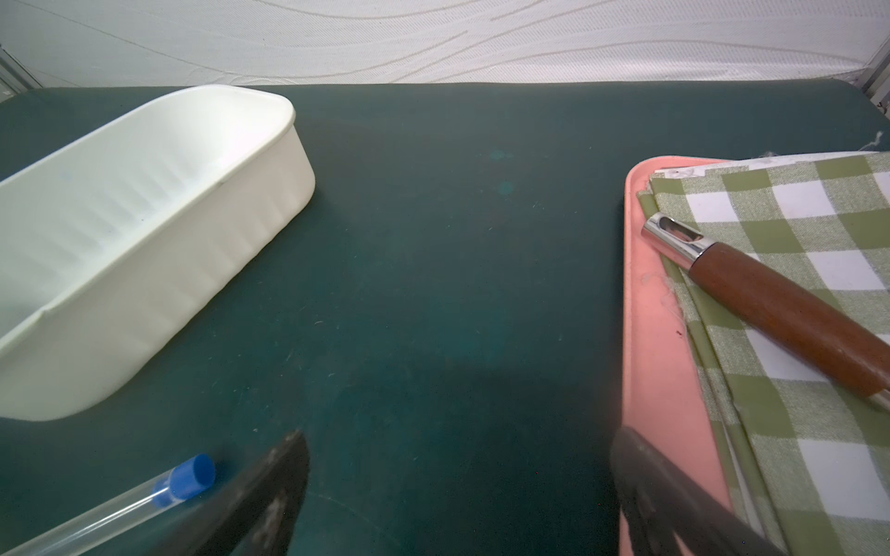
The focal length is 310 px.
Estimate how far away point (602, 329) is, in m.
0.182
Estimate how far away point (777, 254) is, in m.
0.182
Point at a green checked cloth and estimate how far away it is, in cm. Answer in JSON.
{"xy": [802, 437], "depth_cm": 13.2}
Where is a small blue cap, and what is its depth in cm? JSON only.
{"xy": [190, 479], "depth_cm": 14.5}
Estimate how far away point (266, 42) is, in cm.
43.2
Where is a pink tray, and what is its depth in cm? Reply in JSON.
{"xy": [663, 404], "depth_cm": 14.7}
